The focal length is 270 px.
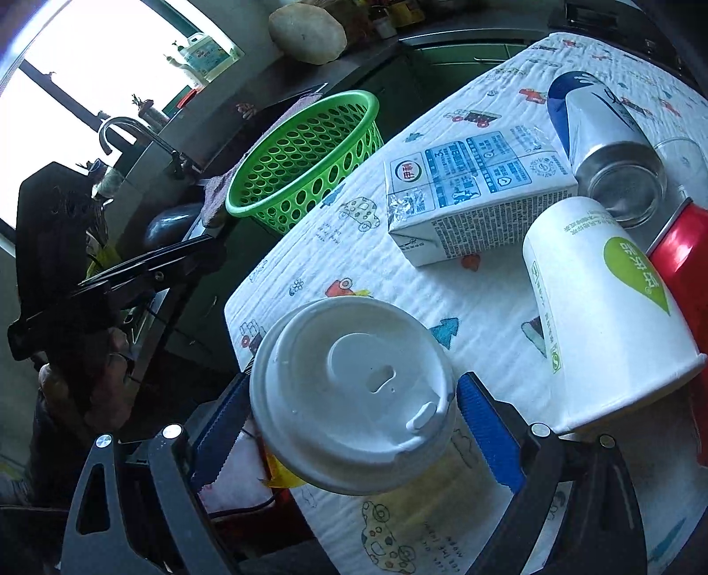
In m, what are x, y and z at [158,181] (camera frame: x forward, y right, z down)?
(0.689, -0.665, -0.410)

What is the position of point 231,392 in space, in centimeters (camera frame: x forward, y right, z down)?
(9.0, -4.5, 3.4)

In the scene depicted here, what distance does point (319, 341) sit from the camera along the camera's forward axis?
103 mm

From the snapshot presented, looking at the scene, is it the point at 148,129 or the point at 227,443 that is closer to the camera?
the point at 227,443

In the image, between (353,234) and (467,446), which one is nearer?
(467,446)

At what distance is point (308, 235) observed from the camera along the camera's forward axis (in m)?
0.236

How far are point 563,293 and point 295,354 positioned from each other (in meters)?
0.098

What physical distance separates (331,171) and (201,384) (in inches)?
21.25

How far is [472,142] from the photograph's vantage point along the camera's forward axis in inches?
5.19

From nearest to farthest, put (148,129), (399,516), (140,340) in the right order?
(399,516), (140,340), (148,129)

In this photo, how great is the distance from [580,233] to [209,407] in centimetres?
14.7

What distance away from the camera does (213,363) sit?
1.823ft

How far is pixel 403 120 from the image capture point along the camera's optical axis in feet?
2.187

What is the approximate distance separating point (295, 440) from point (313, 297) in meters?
0.129

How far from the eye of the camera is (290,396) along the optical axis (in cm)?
8.7

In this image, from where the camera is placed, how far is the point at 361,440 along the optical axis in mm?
84

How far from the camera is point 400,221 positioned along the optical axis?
0.137m

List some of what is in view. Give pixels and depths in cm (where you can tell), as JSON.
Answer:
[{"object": "white paper cup", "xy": [606, 310]}, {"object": "white plastic lid", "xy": [354, 398], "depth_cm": 9.3}, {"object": "milk carton", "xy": [478, 190], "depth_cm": 11.9}]
